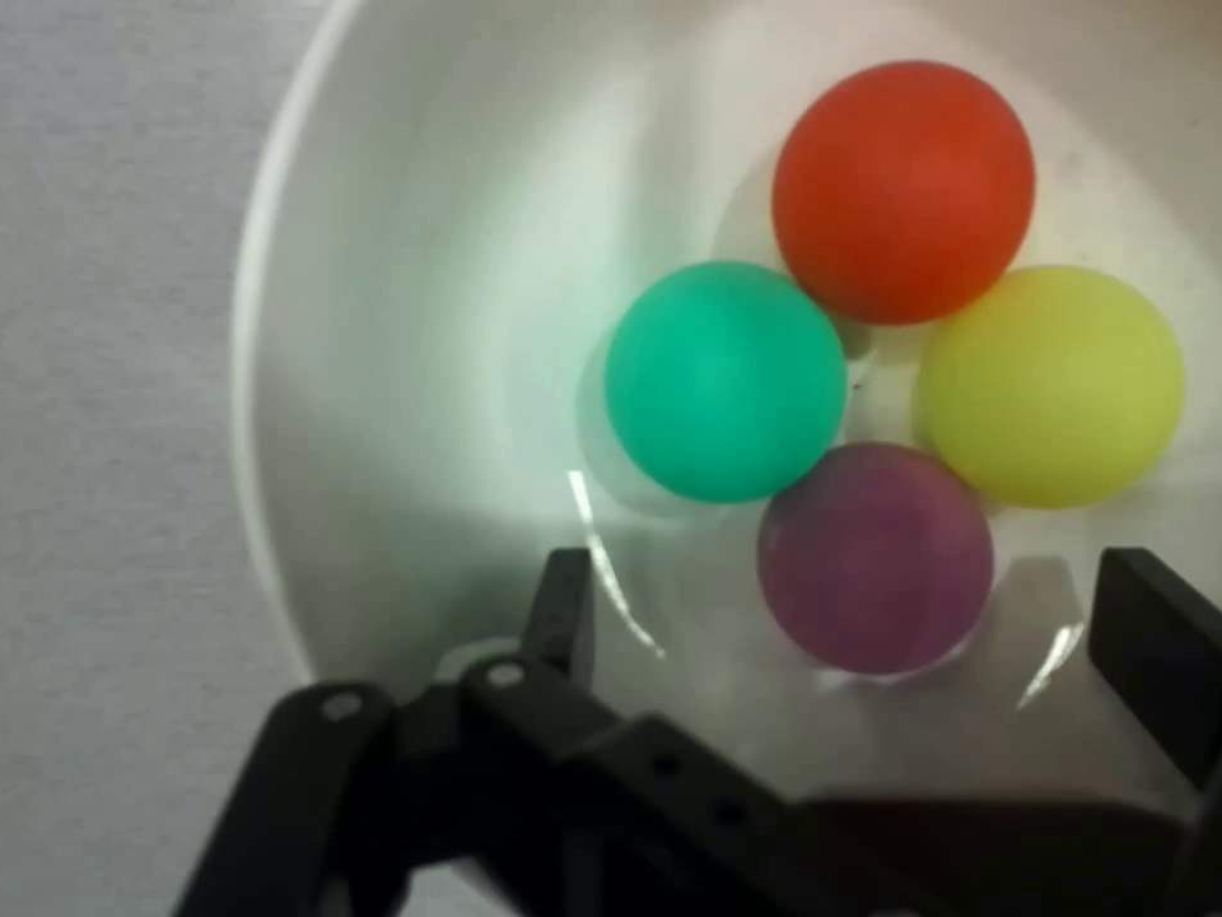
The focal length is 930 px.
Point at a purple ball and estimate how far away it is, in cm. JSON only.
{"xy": [875, 561], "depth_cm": 15.4}
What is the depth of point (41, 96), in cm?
17.3
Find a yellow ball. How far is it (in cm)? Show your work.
Pixel: (1050, 387)
Edges: (1048, 266), (1048, 508)
Apparent size = 508 - 266 = 242 px
Physical size ≈ 3.9 cm
Depth = focal length · physical size / apparent size = 930 · 3.9 / 242 = 15.0 cm
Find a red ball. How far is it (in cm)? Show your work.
Pixel: (903, 191)
Edges: (903, 61), (903, 325)
Apparent size = 325 - 61 = 264 px
Physical size ≈ 3.9 cm
Depth = focal length · physical size / apparent size = 930 · 3.9 / 264 = 13.7 cm
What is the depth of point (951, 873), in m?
0.085
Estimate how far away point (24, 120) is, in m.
0.174
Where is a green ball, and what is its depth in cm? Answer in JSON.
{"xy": [723, 381], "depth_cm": 14.1}
